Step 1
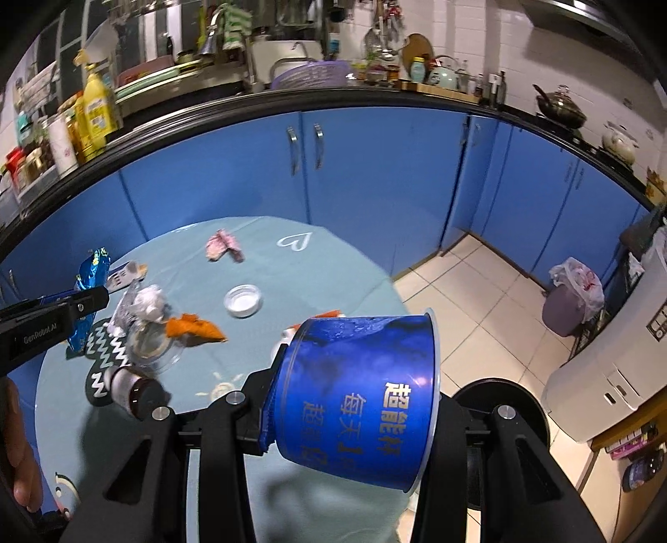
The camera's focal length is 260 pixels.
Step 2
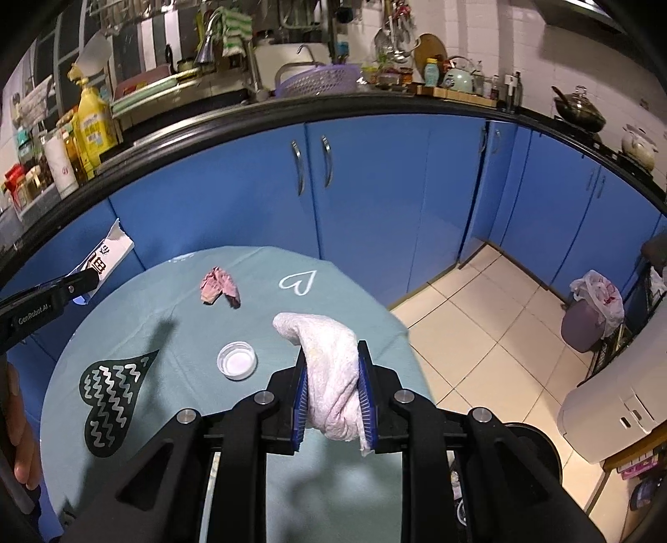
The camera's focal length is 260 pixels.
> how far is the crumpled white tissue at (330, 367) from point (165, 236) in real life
42.4 centimeters
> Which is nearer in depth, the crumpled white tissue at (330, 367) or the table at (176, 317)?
the crumpled white tissue
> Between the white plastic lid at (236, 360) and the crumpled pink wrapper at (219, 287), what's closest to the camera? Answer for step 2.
the white plastic lid
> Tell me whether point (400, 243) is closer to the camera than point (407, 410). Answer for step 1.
nope
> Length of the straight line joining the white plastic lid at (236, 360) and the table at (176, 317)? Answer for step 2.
12.7 centimeters
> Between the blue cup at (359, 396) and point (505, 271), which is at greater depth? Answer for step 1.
point (505, 271)
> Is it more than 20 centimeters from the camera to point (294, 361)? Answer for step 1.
nope
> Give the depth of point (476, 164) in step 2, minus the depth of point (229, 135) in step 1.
40.1 centimeters
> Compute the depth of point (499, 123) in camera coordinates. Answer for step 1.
89.0 centimeters
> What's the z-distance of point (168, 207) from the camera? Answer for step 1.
40.1 centimeters
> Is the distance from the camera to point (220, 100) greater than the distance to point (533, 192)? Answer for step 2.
nope
